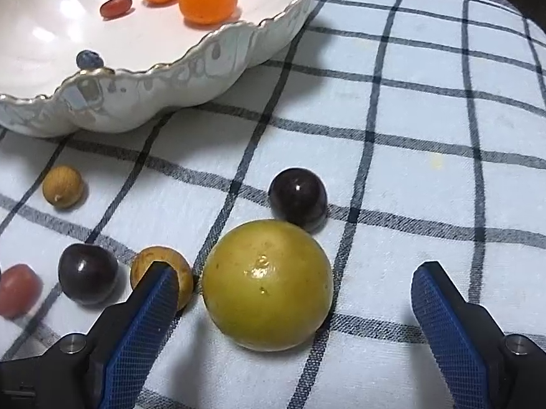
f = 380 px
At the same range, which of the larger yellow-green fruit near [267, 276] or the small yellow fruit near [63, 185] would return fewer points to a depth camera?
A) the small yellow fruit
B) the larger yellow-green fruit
A) the small yellow fruit
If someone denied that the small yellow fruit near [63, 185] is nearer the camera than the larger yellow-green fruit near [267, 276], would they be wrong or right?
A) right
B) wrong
A) right
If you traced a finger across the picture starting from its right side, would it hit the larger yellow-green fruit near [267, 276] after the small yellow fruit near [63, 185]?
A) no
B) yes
A) no
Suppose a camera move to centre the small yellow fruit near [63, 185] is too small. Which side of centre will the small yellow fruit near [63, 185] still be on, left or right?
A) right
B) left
B) left
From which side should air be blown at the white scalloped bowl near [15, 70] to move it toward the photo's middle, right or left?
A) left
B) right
A) left
